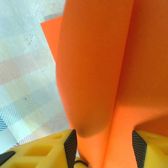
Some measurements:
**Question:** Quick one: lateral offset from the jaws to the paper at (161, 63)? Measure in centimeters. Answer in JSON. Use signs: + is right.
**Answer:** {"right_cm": 2.4}

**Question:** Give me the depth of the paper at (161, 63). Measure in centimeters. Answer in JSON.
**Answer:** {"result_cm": 6.0}

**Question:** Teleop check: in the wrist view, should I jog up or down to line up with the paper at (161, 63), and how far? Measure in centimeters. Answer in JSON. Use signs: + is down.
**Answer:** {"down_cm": -5.4}

